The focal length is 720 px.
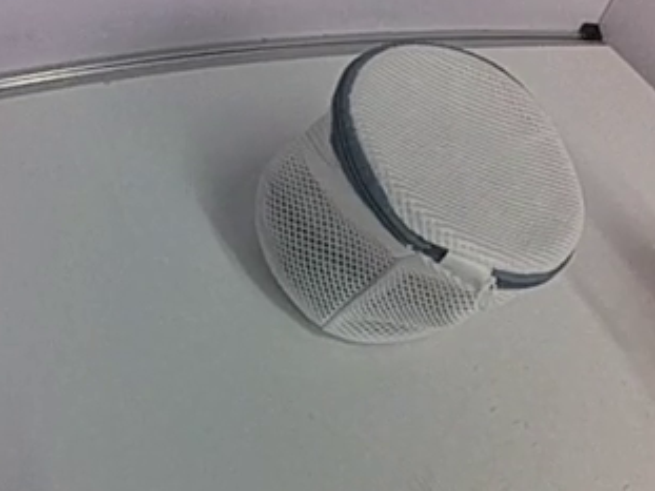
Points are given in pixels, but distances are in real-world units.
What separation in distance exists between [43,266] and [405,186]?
0.227m

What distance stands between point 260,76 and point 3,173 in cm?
23.7

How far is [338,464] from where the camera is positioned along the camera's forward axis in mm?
384

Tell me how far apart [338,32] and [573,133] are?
256 millimetres

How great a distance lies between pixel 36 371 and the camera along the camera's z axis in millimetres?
371

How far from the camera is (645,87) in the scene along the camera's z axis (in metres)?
0.811

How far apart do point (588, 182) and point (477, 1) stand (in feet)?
0.876

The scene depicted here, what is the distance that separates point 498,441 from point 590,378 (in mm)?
101

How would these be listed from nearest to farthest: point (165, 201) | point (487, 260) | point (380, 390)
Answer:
1. point (487, 260)
2. point (380, 390)
3. point (165, 201)

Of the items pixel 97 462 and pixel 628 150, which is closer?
pixel 97 462

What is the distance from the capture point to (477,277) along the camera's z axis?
0.345 m

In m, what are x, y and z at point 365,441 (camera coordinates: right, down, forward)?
(0.022, 0.110, 0.398)

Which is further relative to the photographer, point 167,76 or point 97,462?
point 167,76

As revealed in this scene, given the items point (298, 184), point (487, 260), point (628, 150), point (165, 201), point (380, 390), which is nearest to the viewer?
point (487, 260)

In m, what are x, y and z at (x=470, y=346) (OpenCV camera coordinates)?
(0.094, 0.065, 0.464)

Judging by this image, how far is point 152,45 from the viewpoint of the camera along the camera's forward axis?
2.030ft

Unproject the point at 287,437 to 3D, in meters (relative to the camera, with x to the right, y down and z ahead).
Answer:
(-0.022, 0.105, 0.387)

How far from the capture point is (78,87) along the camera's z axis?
0.549 meters

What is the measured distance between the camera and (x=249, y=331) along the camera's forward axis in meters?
0.427

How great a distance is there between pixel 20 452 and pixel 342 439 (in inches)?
6.97

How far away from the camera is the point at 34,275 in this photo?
41.3 cm

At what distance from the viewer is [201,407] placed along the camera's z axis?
15.15 inches

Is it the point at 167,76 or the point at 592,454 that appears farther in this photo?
the point at 167,76
